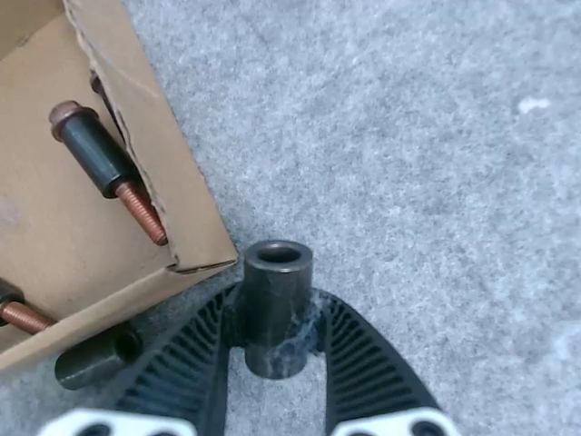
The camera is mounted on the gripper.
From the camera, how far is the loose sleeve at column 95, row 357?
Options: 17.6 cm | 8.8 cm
17.6 cm
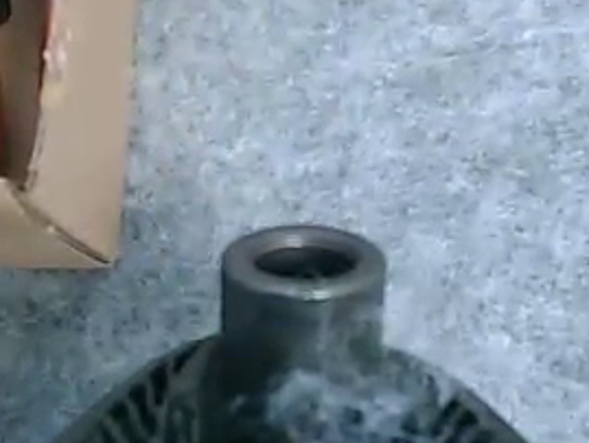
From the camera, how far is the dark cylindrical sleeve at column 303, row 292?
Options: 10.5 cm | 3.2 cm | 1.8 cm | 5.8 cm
10.5 cm
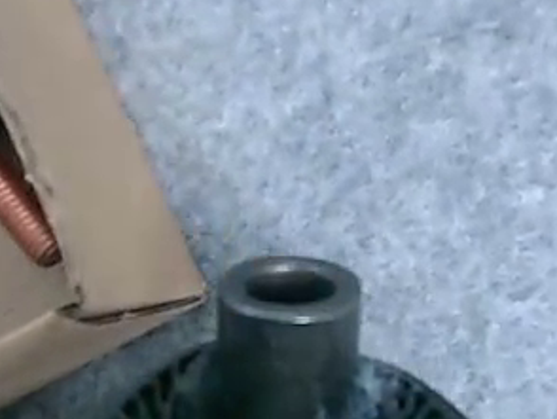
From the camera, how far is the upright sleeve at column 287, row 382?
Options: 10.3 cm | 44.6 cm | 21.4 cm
10.3 cm
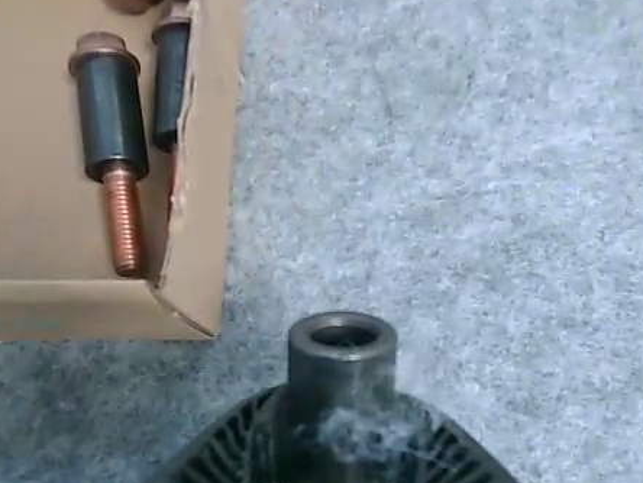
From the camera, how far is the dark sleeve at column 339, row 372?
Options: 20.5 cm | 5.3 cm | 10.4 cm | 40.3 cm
10.4 cm
